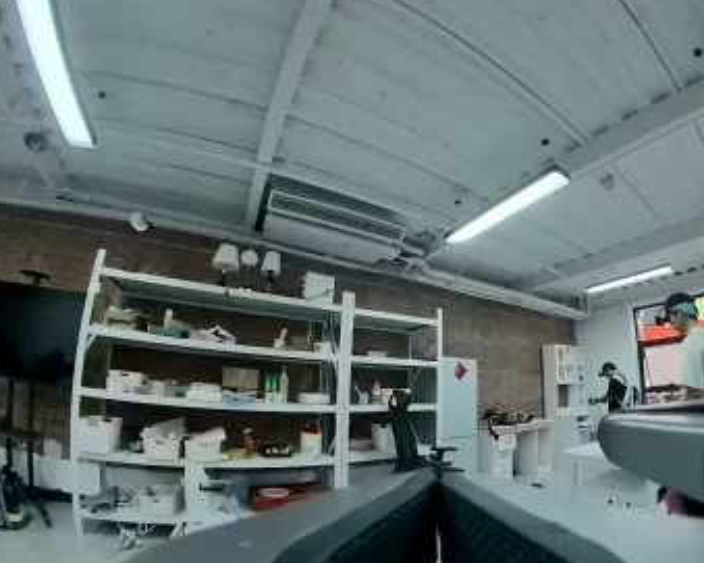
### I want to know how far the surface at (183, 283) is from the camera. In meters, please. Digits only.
2.302

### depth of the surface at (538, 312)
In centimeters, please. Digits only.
447.0

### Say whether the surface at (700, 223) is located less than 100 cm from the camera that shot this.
No.

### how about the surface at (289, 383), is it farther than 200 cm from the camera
Yes.

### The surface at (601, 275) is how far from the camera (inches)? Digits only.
145.0

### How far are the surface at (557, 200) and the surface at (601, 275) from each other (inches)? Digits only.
89.7

